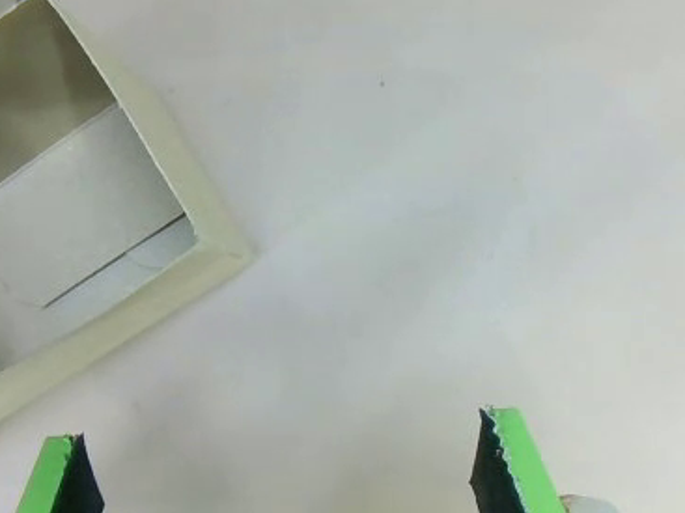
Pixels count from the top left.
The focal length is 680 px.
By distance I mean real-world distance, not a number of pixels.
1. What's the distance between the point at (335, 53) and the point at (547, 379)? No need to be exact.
It comes to 14 centimetres.
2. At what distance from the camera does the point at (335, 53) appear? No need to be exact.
Roughly 25 centimetres from the viewpoint.
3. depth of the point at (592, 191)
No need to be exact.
Looks like 24 centimetres.
